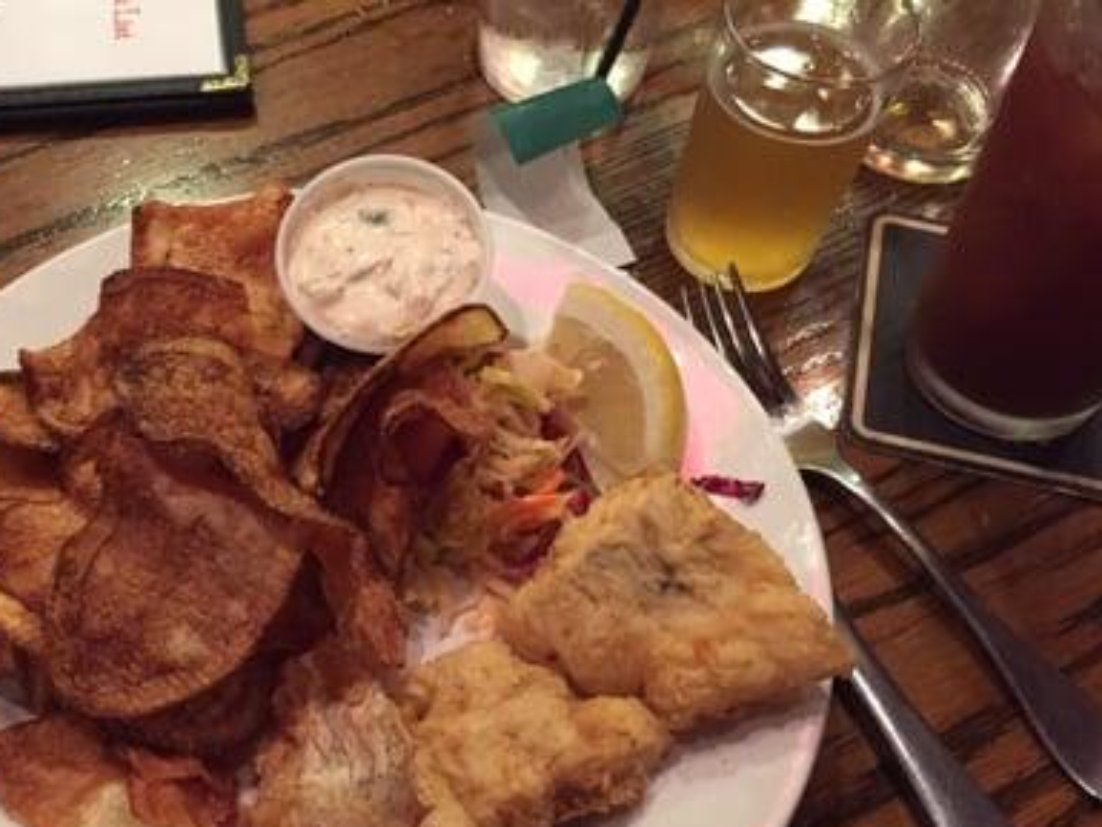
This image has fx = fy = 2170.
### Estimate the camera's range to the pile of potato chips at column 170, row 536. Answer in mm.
556 mm.

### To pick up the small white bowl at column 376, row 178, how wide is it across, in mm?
61 mm.

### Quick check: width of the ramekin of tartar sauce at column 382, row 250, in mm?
62 mm.

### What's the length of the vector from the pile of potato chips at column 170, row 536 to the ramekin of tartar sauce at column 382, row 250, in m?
0.127 m.

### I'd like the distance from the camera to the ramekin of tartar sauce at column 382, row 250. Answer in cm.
63.3 cm.

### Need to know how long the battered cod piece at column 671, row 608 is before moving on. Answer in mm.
85 mm.

